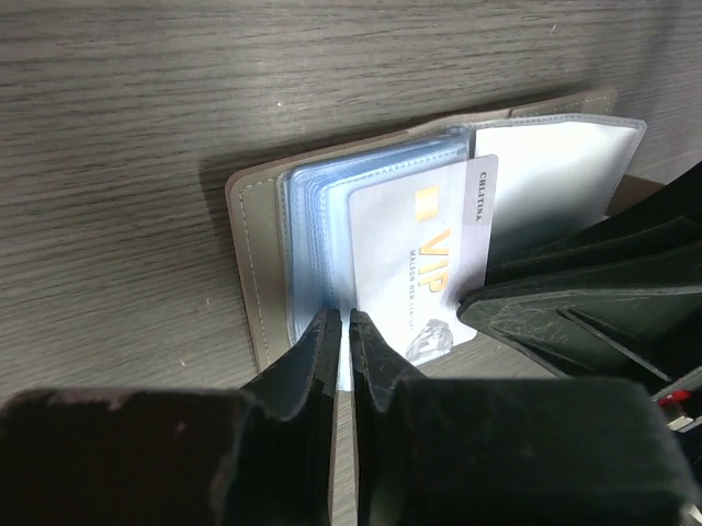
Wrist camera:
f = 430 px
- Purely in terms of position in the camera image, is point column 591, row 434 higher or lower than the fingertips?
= lower
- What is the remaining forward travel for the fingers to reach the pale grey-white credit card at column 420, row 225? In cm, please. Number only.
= 1.8
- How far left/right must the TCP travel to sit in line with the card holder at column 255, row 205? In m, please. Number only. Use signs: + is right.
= -0.023
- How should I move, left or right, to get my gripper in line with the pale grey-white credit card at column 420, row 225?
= right
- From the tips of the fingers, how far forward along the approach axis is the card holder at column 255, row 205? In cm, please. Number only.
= 0.8
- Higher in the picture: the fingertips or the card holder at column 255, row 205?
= the card holder at column 255, row 205
